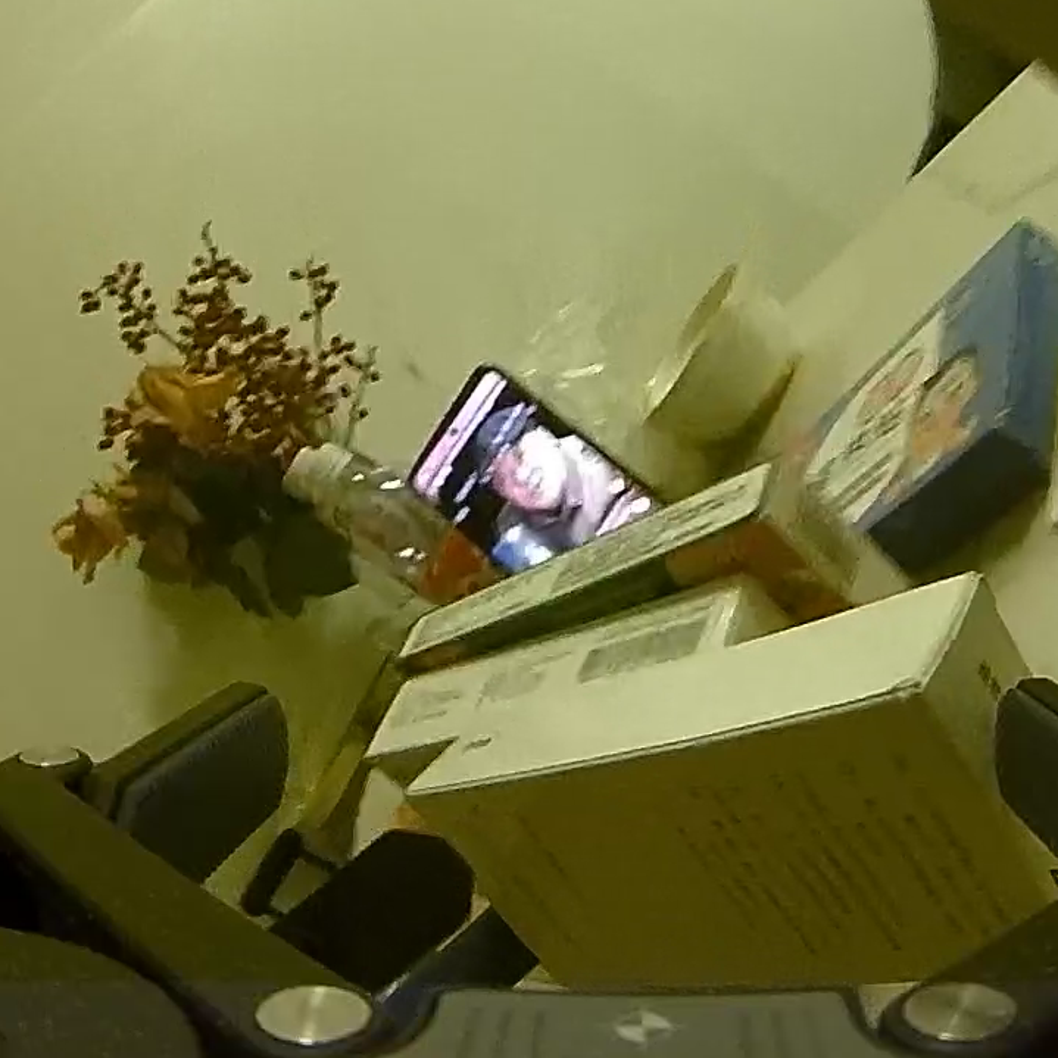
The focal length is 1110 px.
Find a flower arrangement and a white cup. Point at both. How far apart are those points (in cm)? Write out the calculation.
Flower arrangement: at (208, 428), depth ≈ 67.0 cm
White cup: at (723, 375), depth ≈ 63.9 cm
Difference across the image ≈ 32.7 cm
Depth difference = 67.0 − 63.9 = 3.1 cm
Distance = √(difference across the image² + depth difference²) = √(32.7² + 3.1²) = 32.8 cm
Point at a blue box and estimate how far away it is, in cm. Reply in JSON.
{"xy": [943, 434], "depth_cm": 32.8}
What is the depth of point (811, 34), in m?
1.173
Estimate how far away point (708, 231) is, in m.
1.033
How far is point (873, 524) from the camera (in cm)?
33.9
